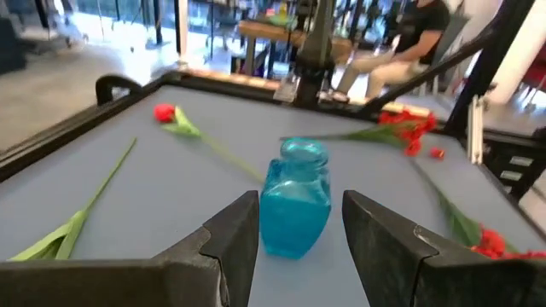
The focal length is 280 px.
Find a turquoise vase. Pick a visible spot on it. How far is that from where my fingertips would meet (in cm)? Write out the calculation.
Where the fingertips would meet: pixel (301, 204), depth: about 11.0 cm
Turquoise vase: pixel (295, 199), depth: about 25.3 cm
Forward = object depth - fingertip depth = 25.3 - 11.0 = 14.3 cm
Right of the fingertips: about 0.8 cm
Down from the fingertips: about 2.0 cm
Distance = sqrt(forward^2 + right^2 + down^2) = sqrt(14.3^2 + 0.8^2 + 2.0^2) = 14.5 cm
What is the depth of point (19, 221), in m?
0.302
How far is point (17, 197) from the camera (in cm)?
33.1
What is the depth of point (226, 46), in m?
3.956
